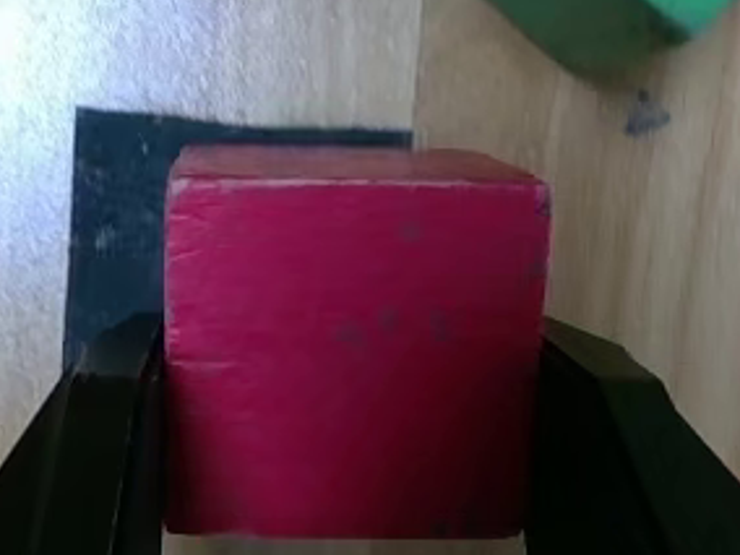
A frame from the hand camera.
From the viewpoint of this photo, the red block at <355, 340> is 0.111 m away.
Of the surface at <238, 102> and the surface at <501, 420>, the camera is closer to the surface at <501, 420>.
In the depth comparison of the surface at <207, 105> and the surface at <652, 483>, the closer one is the surface at <652, 483>.
Checking the surface at <108, 108> against the surface at <290, 426>, the farther from the camera turns out to be the surface at <108, 108>.
